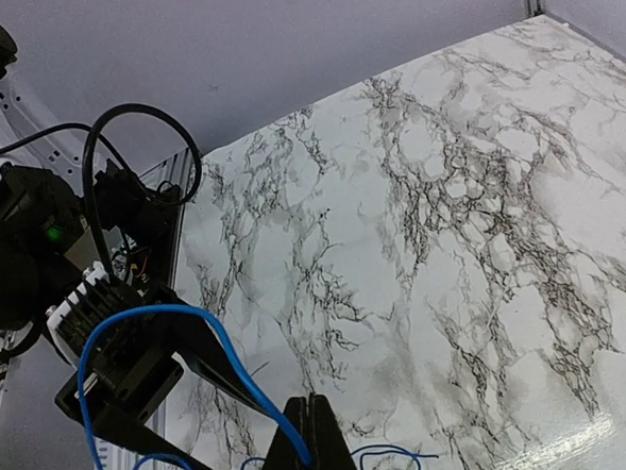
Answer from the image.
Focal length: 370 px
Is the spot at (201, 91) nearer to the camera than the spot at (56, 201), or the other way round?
the spot at (56, 201)

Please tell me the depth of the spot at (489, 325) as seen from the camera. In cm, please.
roughly 26.9 centimeters

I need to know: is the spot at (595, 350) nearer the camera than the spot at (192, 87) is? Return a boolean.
true

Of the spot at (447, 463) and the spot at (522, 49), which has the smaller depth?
the spot at (447, 463)

